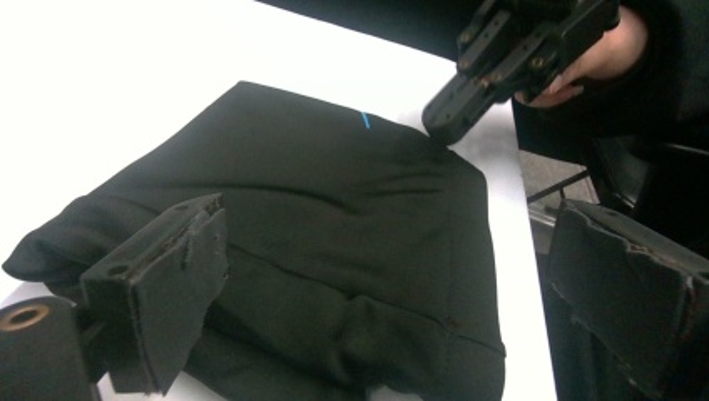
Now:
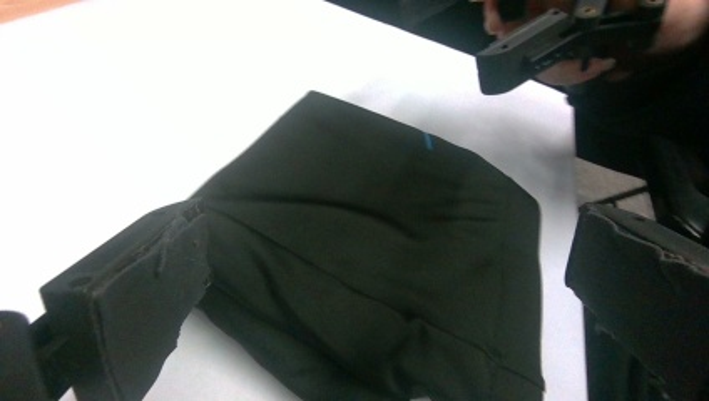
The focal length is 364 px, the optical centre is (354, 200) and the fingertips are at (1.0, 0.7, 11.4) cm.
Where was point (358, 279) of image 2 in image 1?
[292, 260]
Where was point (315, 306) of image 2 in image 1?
[242, 293]
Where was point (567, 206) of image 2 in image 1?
[513, 174]
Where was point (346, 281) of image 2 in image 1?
[278, 262]
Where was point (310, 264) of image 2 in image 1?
[237, 249]
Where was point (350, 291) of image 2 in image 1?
[281, 273]
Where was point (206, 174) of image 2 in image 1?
[122, 166]
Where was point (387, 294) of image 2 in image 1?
[324, 273]
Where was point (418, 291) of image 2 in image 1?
[361, 266]
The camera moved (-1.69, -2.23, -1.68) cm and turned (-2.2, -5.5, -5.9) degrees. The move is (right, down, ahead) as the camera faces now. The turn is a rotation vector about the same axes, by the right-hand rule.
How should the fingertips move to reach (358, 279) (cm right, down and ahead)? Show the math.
Match in image 1: (292, 260)
Lens distortion: small
Without the rotation = (292, 260) rotated by (2.2, 5.5, 5.9) degrees = (323, 240)
Shift in y = 240 - 279 = -39 px
Pixels from centre = 240 - 200 = 40 px
Depth = (focal length × move down - pixels from centre × move ahead) / shift = (364 × (-2.23) - 40 × (-1.68)) / (-39) = (-811.72 - (-67.2)) / (-39) = -744.52 / (-39) = 19.1 cm
Right of the camera = (x - centre x) × depth / focal length = (358 - 354) × 19.1 / 364 = 0.2 cm
Down from the camera = (y - centre y) × depth / focal length = (279 - 200) × 19.1 / 364 = 4.1 cm
From the fingertips = (right, down, depth) - fingertips = (0.2, 4.1, 19.1) - (1.0, 0.7, 11.4) = (-0.8, 3.4, 7.7) cm
Between the fingers? no
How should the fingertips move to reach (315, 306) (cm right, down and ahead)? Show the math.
Match in image 1: (242, 293)
Lens distortion: small
Without the rotation = (242, 293) rotated by (2.2, 5.5, 5.9) degrees = (272, 266)
Shift in x = 272 - 315 = -43 px
Pixels from centre = 272 - 354 = -82 px
Depth = (focal length × move right - pixels from centre × move ahead) / shift = (364 × (-1.69) - (-82) × (-1.68)) / (-43) = (-615.16 - 137.76) / (-43) = -752.92 / (-43) = 17.5 cm
Right of the camera = (x - centre x) × depth / focal length = (315 - 354) × 17.5 / 364 = -1.9 cm
Down from the camera = (y - centre y) × depth / focal length = (306 - 200) × 17.5 / 364 = 5.1 cm
From the fingertips = (right, down, depth) - fingertips = (-1.9, 5.1, 17.5) - (1.0, 0.7, 11.4) = (-2.9, 4.4, 6.1) cm
Between the fingers? no
